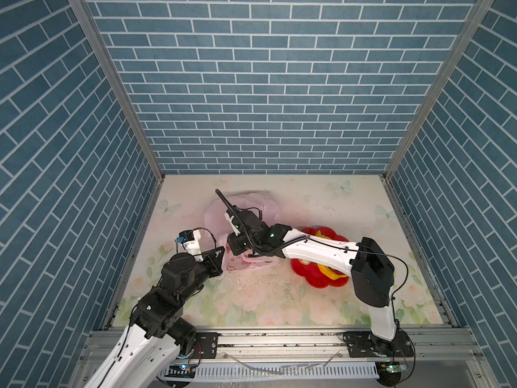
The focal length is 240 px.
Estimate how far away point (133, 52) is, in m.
0.824
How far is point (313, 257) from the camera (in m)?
0.563
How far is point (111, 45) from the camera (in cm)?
80.9
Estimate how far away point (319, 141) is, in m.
1.112
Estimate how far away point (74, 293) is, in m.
0.705
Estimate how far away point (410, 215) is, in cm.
110.6
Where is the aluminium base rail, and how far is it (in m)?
(315, 349), 0.751 m
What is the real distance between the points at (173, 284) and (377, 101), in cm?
97.8
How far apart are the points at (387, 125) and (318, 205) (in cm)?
46.1
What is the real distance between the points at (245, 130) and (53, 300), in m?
0.858
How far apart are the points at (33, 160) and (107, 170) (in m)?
0.278
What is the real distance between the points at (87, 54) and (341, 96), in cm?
88.9
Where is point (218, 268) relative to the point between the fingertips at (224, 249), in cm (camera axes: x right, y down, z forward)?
0.3, 2.9, -10.4
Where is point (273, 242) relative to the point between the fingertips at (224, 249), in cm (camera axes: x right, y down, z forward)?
14.7, -4.2, -11.3
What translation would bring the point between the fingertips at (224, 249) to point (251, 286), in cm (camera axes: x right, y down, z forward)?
7.5, 16.6, 13.9
